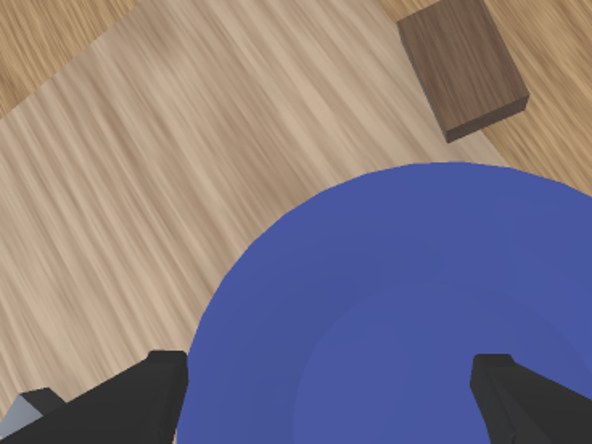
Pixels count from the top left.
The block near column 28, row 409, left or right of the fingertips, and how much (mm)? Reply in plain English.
142 mm left, approximately.

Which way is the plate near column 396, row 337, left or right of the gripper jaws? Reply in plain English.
That's right.

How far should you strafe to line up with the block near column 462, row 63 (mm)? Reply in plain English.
64 mm right, more or less.

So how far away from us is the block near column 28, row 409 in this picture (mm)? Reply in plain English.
296 mm or so.

